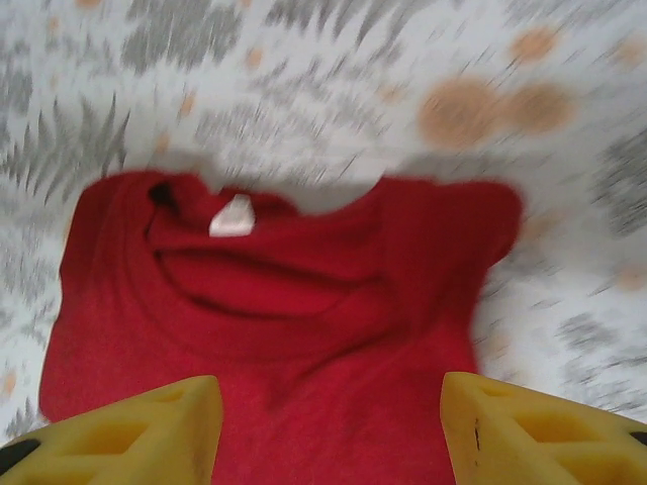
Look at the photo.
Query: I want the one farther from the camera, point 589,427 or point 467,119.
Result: Point 467,119.
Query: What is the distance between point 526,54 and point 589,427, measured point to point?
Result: Roughly 8.6 in.
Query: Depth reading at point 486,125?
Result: Roughly 8.7 in.
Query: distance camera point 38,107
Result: Roughly 14.2 in.
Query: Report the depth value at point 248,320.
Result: Roughly 7.6 in.
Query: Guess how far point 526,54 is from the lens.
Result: Roughly 8.7 in.
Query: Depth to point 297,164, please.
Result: Roughly 10.1 in.
